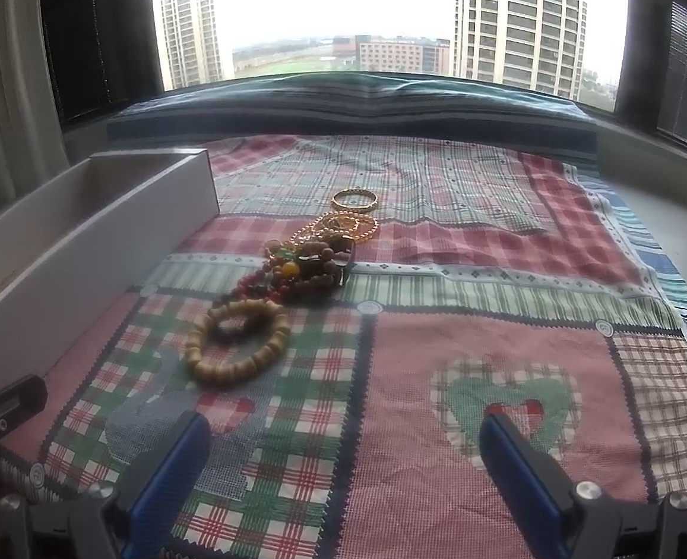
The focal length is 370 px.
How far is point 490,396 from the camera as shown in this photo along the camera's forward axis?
0.814 ft

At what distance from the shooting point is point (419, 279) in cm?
35.9

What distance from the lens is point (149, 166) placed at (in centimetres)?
46.6

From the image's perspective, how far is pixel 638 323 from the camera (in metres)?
0.299

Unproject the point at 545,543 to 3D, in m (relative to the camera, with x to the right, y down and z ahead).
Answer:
(0.047, 0.059, 0.058)

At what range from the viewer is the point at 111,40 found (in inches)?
28.88

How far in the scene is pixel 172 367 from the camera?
28.0 cm

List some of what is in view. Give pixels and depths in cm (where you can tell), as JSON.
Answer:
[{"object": "tan wooden-bead bracelet", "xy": [238, 342]}, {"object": "long white box", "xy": [70, 256], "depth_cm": 28.2}, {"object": "striped cushion", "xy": [367, 104], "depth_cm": 67.4}, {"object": "gold bangle", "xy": [354, 199]}]

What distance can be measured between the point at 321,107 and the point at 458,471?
0.690m

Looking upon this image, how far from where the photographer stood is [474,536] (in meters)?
0.167

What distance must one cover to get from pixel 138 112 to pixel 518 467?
3.253ft

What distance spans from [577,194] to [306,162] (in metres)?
0.475

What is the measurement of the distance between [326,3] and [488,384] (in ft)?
2.820

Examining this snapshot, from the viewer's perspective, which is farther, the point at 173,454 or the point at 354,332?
the point at 354,332

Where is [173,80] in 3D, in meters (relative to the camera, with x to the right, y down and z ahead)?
(-0.470, -0.565, 0.833)

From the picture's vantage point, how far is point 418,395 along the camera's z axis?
25.4 centimetres

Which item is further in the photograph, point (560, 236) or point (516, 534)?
point (560, 236)
